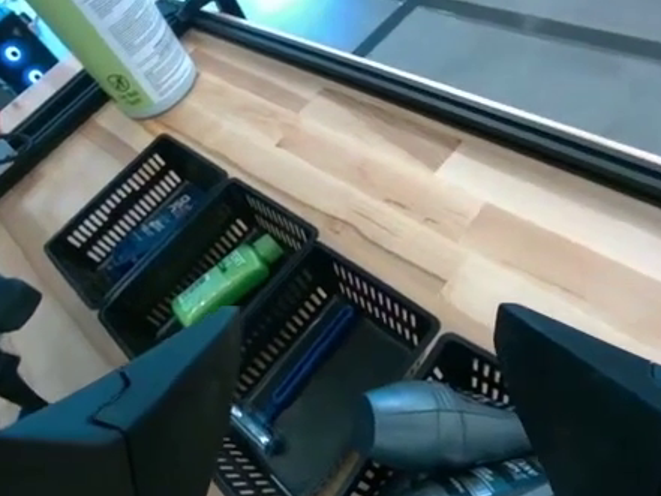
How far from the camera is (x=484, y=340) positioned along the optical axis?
32.9 cm

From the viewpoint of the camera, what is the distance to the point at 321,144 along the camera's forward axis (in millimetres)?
478

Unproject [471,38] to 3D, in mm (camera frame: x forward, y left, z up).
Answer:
(1789, -517, 769)

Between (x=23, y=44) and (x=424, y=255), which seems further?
(x=23, y=44)

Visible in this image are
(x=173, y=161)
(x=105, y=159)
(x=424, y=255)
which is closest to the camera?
(x=424, y=255)

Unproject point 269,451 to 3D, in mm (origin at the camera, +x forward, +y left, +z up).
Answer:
(323, 41, -135)

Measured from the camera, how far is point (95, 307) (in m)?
0.381

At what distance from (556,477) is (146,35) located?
22.53 inches

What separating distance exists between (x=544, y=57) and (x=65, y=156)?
1.548 m

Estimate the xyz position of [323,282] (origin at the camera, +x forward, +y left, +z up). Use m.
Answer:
(0.367, 0.006, -0.026)

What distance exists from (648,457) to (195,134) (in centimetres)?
54.7

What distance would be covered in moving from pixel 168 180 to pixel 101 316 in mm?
171

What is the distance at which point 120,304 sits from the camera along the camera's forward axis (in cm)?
38.5

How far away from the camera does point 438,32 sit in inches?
73.34

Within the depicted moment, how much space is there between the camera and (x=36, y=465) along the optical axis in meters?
0.043

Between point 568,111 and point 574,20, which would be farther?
point 574,20

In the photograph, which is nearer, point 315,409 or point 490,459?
point 490,459

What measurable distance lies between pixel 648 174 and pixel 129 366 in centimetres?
37.1

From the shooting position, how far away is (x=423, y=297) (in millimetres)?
360

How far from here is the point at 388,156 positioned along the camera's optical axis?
443 mm

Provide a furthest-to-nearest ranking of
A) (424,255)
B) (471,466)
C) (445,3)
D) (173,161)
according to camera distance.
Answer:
(445,3), (173,161), (424,255), (471,466)

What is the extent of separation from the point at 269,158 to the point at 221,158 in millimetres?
58

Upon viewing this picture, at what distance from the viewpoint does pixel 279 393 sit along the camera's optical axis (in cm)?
34.4
